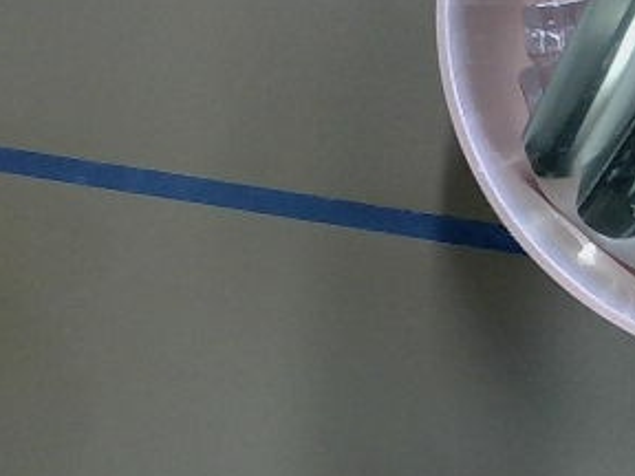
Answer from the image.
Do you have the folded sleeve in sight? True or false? False.
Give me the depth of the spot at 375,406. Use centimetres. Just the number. 39.2
